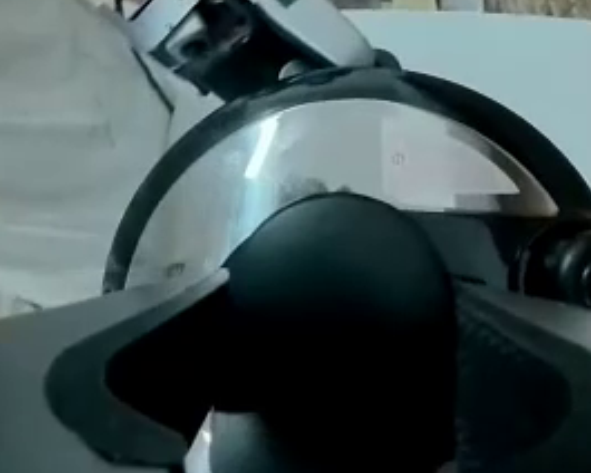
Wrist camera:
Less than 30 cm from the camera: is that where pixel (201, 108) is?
no

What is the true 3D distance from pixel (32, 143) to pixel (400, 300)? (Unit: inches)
About 13.2 in apart.

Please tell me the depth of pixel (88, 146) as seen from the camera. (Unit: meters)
I'd say 0.325 m.

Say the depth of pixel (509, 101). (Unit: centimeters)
It's roughly 31.3 cm from the lens.

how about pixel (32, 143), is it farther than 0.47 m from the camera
no

